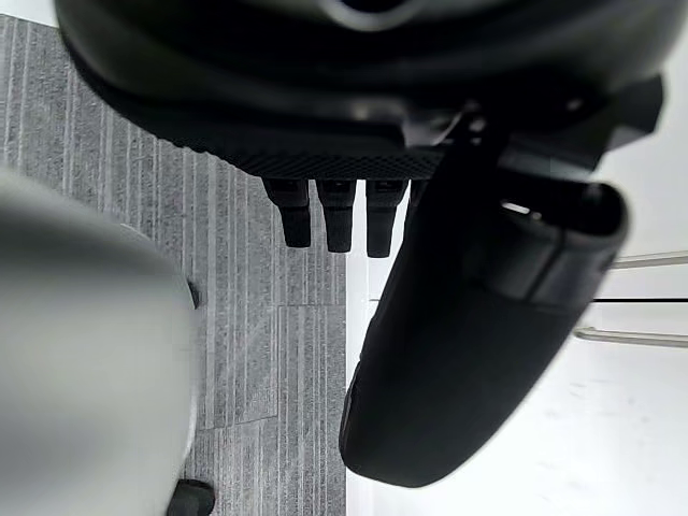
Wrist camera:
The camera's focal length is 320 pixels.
camera-to-point column 224, row 315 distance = 59.6 centimeters
camera-to-point column 82, row 177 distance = 50.1 centimeters
camera-to-point column 203, row 155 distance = 59.2 centimeters
camera-to-point column 642, row 421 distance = 26.8 centimeters
camera-to-point column 402, row 297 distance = 5.1 centimeters
camera-to-point column 192, row 495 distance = 53.8 centimeters
point column 197, row 499 z-depth = 54.0 centimeters
